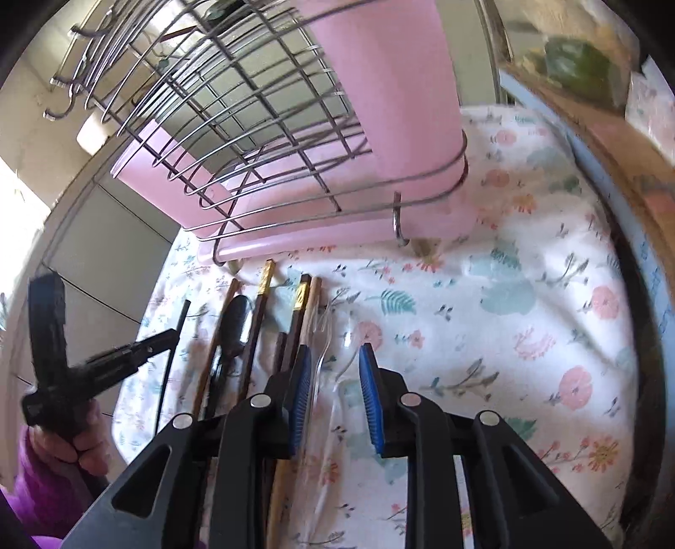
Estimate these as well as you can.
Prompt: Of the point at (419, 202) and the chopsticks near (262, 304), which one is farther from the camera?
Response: The chopsticks near (262, 304).

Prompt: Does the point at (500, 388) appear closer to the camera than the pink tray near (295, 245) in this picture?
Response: Yes.

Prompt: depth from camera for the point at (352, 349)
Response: 0.165 meters.

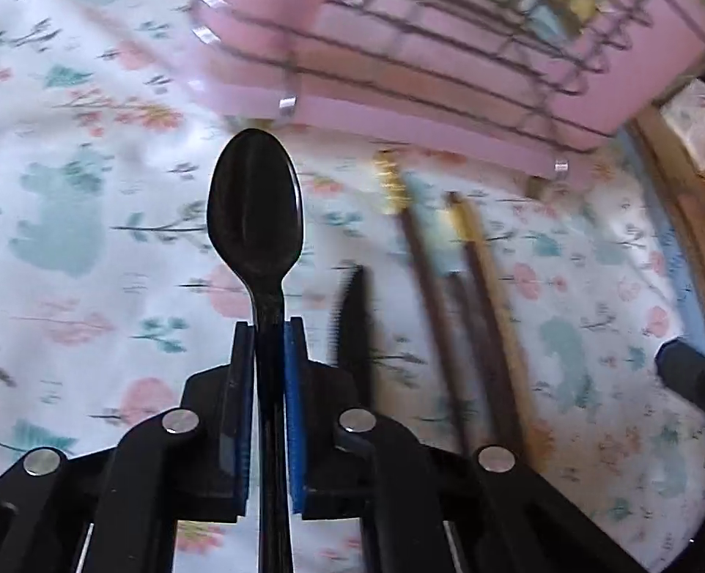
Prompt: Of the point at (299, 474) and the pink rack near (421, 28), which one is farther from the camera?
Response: The pink rack near (421, 28).

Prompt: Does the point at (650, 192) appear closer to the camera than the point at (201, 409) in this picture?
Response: No.

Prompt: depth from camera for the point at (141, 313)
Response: 0.157 meters.

